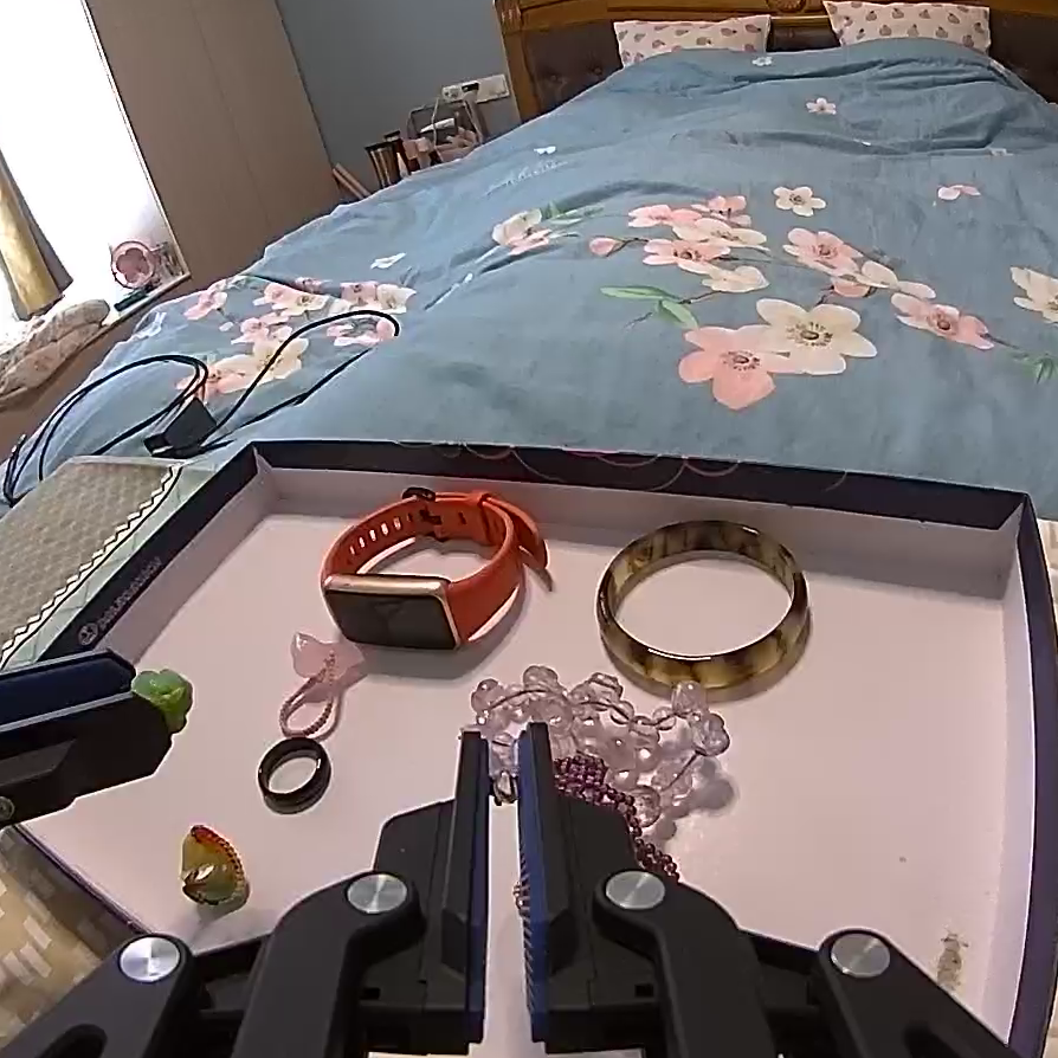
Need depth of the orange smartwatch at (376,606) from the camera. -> It's roughly 0.216 meters from the lens.
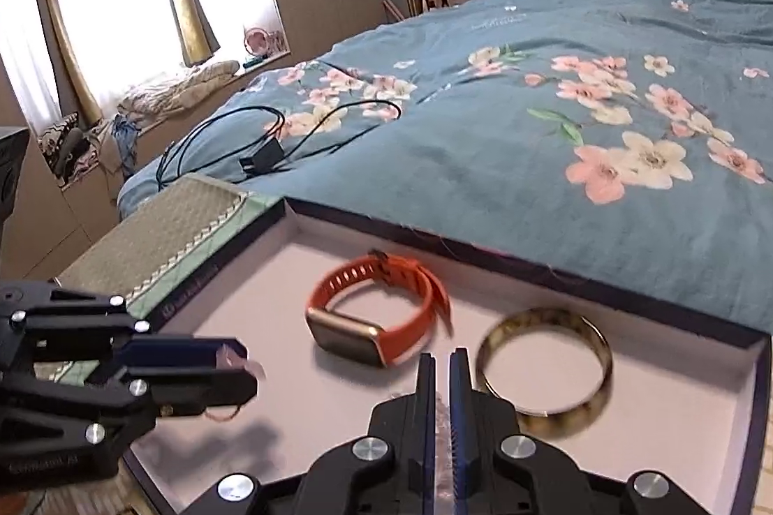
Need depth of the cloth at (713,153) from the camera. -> It's roughly 0.420 meters from the lens.
